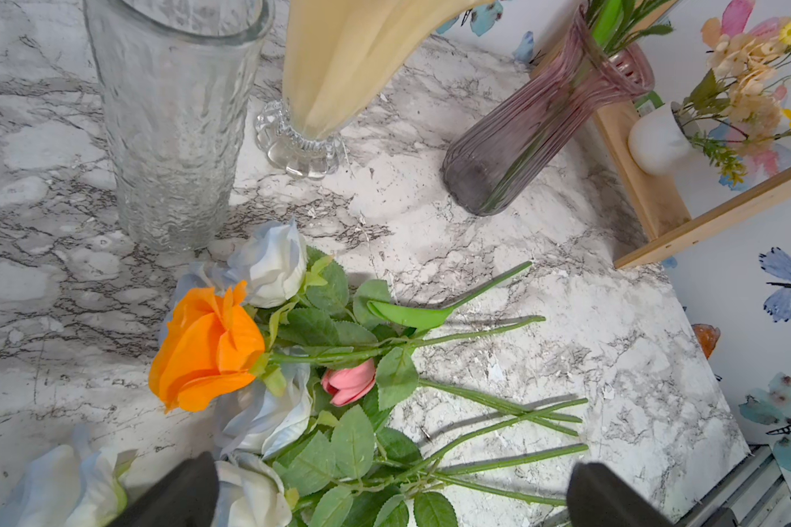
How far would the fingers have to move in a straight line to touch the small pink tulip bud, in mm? about 164 millimetres
